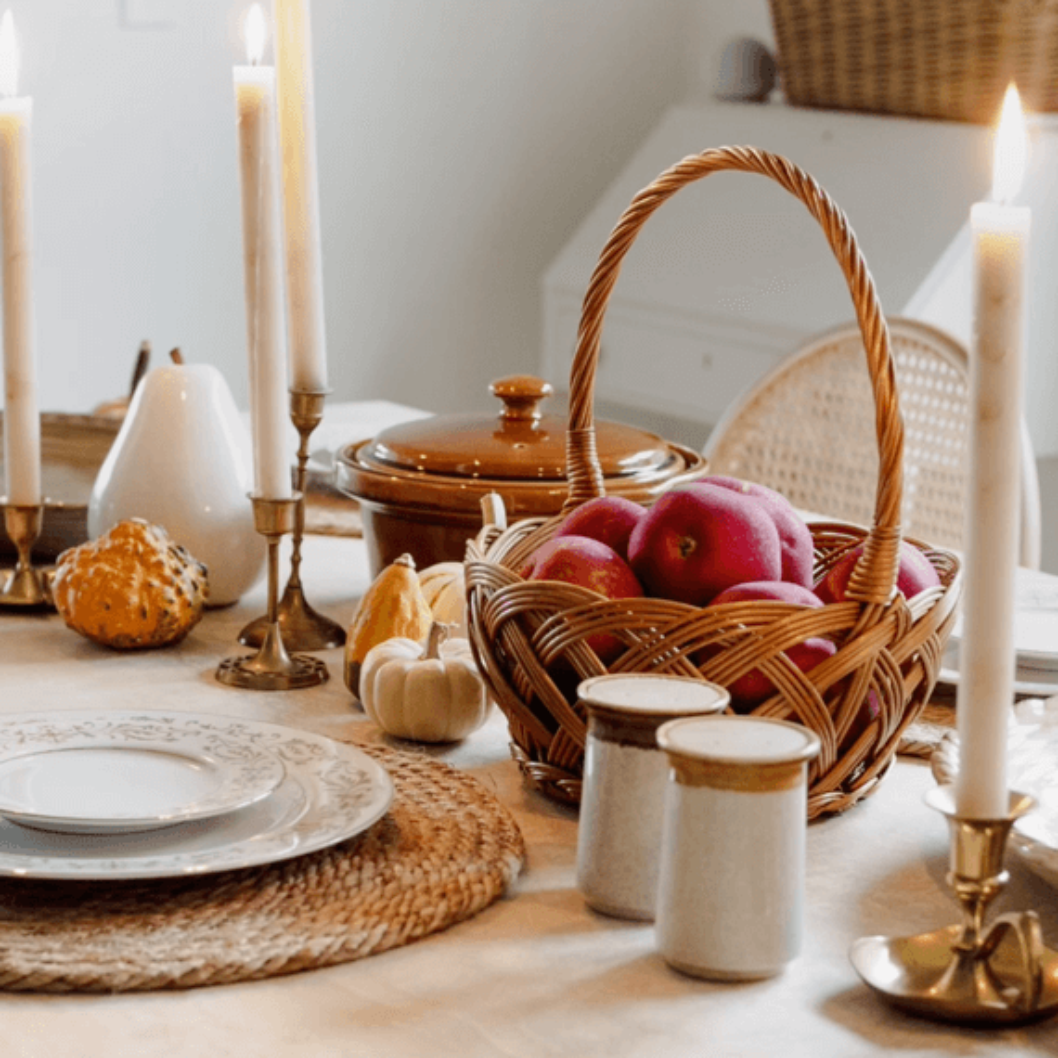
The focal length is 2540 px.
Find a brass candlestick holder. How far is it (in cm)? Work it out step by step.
Pixel: (294, 594)
Endpoints: (296, 648), (307, 390)
Size in pixels = sqrt((307 - 296)^2 + (648 - 390)^2) = 258 px
Physical size ≈ 15.7 cm
Distance from the camera = focal length * physical size / size in pixels = 2540 * 15.7 / 258 = 154.6 cm
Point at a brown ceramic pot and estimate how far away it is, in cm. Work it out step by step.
Pixel: (483, 461)
Endpoints: (342, 490), (691, 450)
Size in pixels = sqrt((691 - 342)^2 + (490 - 450)^2) = 351 px
Physical size ≈ 21.2 cm
Distance from the camera = focal length * physical size / size in pixels = 2540 * 21.2 / 351 = 153.4 cm
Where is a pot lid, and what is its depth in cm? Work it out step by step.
Pixel: (513, 442)
Endpoints: (364, 446), (683, 461)
Size in pixels = sqrt((683 - 364)^2 + (461 - 446)^2) = 319 px
Physical size ≈ 19.5 cm
Distance from the camera = focal length * physical size / size in pixels = 2540 * 19.5 / 319 = 155.3 cm
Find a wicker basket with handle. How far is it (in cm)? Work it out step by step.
Pixel: (734, 632)
Endpoints: (578, 799), (778, 158)
Size in pixels = sqrt((778 - 578)^2 + (799 - 158)^2) = 671 px
Physical size ≈ 32.3 cm
Distance from the camera = focal length * physical size / size in pixels = 2540 * 32.3 / 671 = 122.3 cm
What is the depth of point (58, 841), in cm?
116.1
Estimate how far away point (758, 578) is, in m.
1.259
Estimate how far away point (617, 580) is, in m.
1.259
